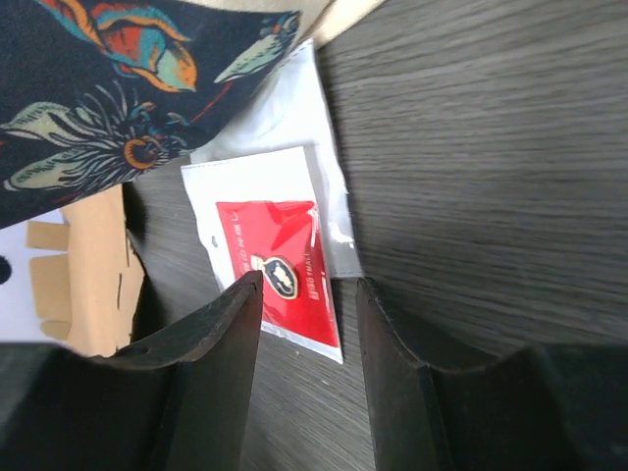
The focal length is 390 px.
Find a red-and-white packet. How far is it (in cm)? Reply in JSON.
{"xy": [253, 203], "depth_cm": 18.0}
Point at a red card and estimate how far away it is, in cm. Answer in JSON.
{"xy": [273, 237], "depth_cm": 17.5}
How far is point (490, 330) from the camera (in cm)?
11.5
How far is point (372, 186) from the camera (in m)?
0.142
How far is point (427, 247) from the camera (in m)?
0.128
